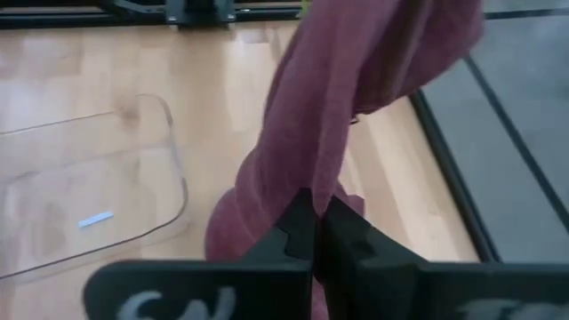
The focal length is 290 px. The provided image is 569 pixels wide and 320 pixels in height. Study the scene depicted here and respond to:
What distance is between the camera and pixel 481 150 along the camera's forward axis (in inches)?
60.88

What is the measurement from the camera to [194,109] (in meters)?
0.474

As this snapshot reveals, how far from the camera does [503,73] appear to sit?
1.828 m

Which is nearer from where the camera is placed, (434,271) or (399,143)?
(434,271)

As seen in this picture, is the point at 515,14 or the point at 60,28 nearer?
the point at 60,28

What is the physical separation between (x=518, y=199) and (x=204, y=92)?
1.673m

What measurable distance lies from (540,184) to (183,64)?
1860 mm

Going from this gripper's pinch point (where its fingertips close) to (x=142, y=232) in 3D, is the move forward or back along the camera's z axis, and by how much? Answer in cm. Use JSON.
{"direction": "forward", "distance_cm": 27.6}

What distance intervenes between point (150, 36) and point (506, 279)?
0.611 meters

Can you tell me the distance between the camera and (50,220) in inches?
14.85

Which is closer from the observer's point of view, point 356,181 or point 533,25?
point 356,181

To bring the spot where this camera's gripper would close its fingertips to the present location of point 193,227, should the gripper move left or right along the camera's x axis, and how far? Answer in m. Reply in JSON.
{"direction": "left", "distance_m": 0.135}

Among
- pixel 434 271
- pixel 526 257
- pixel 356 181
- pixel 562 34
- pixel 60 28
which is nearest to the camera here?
pixel 434 271

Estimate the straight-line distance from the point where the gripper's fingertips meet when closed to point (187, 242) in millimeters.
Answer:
326

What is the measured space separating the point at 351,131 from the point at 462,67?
5.727ft

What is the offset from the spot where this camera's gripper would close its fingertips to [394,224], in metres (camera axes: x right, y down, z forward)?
(0.159, 0.082, 0.326)

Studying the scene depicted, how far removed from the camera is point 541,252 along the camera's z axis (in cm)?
133.9

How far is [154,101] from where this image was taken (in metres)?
0.470

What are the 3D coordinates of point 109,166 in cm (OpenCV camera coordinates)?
(-25.3, 1.2, 41.7)

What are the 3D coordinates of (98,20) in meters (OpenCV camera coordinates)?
(-0.333, -0.248, 0.513)

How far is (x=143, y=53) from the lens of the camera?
507 mm

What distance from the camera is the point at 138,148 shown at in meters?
0.434

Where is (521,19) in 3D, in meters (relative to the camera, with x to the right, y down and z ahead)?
(1.747, -1.020, 2.084)

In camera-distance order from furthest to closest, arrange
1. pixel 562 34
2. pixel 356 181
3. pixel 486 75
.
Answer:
pixel 562 34 → pixel 486 75 → pixel 356 181

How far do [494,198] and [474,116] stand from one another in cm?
49.0

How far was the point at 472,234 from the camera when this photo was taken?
1.428 feet

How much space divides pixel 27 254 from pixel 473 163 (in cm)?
175.8
